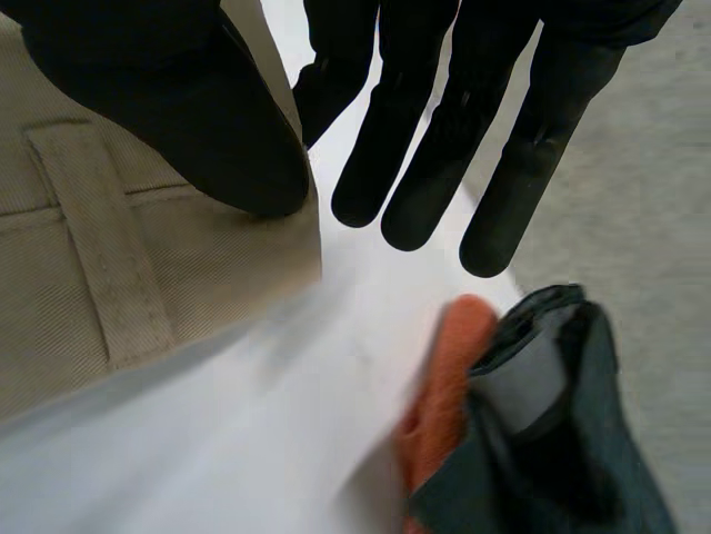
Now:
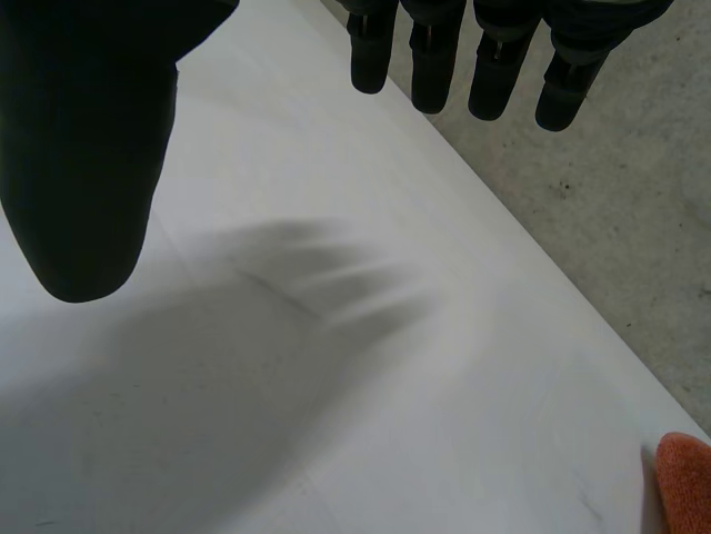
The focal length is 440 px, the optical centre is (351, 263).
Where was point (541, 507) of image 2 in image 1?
[301, 352]
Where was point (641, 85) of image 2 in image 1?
out of view
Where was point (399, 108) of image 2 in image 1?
out of view
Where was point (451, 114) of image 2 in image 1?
out of view
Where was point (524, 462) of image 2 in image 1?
[297, 312]
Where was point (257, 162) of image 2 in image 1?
out of view
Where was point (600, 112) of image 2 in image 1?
out of view
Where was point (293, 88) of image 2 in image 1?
out of view
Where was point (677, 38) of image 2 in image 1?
out of view
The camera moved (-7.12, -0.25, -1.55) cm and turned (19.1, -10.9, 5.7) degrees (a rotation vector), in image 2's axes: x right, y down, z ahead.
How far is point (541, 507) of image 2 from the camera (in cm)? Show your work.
Same point in image 1: (301, 352)
Lens distortion: small
Corrected for the turn = (301, 352) rotated by (-19.1, 10.9, -5.7) degrees = (403, 523)
Disparity in x = 403 − 541 = -138 px
Pixels from centre = 403 − 351 = 52 px
Depth = (focal length × move right − pixels from centre × move ahead) ÷ disparity = (440 × (-7.12) − 52 × (-1.55)) ÷ (-138) = (-3132.8 − (-80.6)) ÷ (-138) = -3052.2 ÷ (-138) = 22.1 cm
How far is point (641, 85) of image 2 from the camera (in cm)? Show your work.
Same point in image 1: out of view, so can't triangulate
Depth ≈ 52.4 cm
